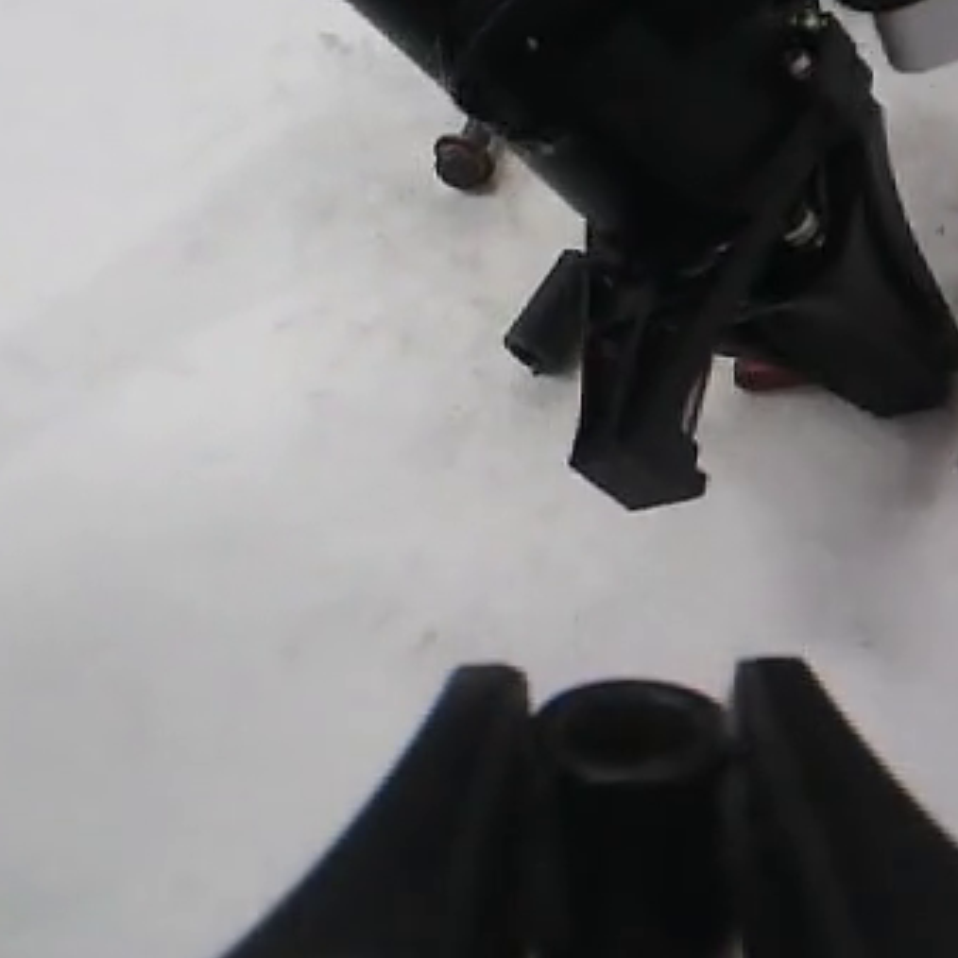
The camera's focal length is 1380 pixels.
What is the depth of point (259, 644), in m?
0.382
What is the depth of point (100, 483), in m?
0.435
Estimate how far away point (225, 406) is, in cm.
43.3
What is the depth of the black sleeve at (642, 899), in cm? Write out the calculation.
Real span: about 1.5 cm
Edge pixels: (539, 899), (732, 899)
Apparent span = 732 - 539 = 193 px
Distance = focal length * real span / apparent span = 1380 * 1.5 / 193 = 10.7 cm
